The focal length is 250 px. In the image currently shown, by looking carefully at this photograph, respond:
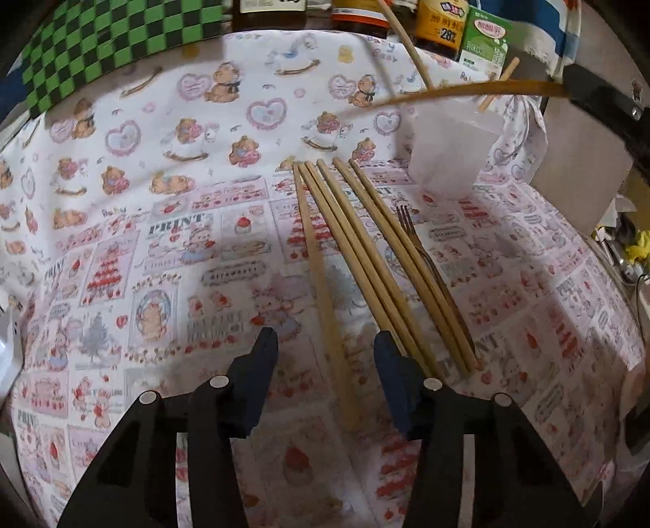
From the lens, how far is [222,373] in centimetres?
11.5

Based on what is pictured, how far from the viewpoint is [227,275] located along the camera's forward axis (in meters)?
0.155

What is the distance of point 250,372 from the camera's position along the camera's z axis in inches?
3.15

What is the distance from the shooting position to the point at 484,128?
6.29 inches

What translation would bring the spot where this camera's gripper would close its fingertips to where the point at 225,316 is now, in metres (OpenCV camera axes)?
(-0.057, -0.008, 0.006)

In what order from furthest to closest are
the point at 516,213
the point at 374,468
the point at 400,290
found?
1. the point at 516,213
2. the point at 400,290
3. the point at 374,468

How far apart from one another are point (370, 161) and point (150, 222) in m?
0.244

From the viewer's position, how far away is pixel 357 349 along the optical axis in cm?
13.0

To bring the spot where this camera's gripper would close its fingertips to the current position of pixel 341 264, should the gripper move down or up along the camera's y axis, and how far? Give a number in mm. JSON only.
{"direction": "up", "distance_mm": 40}

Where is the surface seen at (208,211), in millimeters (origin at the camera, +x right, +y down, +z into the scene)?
(-99, -51, 195)

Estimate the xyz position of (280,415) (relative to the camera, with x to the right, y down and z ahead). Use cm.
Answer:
(-2.1, 7.0, 10.5)

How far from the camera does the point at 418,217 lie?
0.685ft

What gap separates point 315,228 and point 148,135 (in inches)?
6.71

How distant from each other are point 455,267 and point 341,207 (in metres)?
0.106

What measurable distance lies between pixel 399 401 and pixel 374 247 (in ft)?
0.395

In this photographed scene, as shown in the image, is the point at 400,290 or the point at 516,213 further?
the point at 516,213

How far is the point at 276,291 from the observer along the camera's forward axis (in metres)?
0.151

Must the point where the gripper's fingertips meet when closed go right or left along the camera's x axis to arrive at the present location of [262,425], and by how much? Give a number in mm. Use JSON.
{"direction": "left", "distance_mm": 29}

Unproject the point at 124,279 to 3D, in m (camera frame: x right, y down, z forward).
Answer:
(-0.150, 0.006, 0.145)

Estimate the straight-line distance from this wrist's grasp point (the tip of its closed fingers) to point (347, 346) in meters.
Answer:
0.015

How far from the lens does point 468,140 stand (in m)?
0.176

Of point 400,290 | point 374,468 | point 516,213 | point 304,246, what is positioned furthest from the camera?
point 516,213

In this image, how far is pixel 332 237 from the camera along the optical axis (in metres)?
0.183

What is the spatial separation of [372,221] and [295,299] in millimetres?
95

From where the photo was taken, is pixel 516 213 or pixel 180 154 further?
pixel 516 213

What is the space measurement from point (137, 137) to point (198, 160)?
0.066m

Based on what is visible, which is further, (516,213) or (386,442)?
(516,213)
